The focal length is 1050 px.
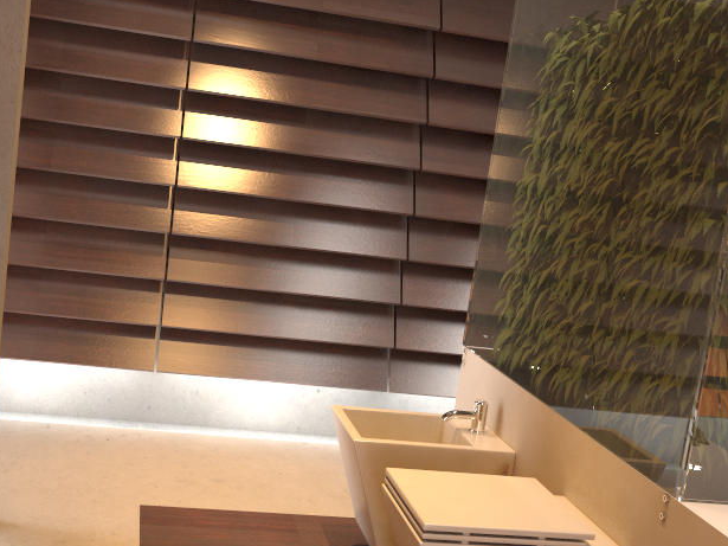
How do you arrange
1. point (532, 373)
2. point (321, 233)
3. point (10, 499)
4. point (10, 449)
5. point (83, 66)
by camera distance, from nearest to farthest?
point (532, 373)
point (10, 499)
point (10, 449)
point (83, 66)
point (321, 233)

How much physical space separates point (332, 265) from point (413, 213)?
16.5 inches

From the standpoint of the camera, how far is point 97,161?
4106 mm

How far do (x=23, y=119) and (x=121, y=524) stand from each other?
1.77m

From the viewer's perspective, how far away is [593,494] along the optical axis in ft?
7.98

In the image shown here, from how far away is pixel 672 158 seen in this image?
2247 millimetres

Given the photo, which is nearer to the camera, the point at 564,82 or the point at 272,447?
the point at 564,82

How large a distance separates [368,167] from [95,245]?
116cm

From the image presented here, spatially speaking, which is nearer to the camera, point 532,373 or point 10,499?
point 532,373

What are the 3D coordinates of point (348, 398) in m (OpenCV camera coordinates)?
(-0.07, 0.55, 4.61)

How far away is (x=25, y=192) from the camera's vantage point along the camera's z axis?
13.4 feet

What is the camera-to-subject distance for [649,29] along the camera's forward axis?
7.94ft

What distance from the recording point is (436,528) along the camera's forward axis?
214 centimetres

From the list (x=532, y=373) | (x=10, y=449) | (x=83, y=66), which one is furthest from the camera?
(x=83, y=66)

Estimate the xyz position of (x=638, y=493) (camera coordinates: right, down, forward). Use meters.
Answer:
(0.58, 0.47, 2.23)

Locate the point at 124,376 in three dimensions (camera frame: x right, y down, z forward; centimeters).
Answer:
(-101, 43, 440)

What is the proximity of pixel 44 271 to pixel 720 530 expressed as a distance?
3.00 m

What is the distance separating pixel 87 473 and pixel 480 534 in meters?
1.79

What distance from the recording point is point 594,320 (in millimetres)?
2523

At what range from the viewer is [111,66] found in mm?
4056

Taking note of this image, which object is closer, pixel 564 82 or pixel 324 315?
pixel 564 82

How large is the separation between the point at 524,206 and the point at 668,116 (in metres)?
0.81

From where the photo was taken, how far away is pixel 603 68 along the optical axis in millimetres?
2642
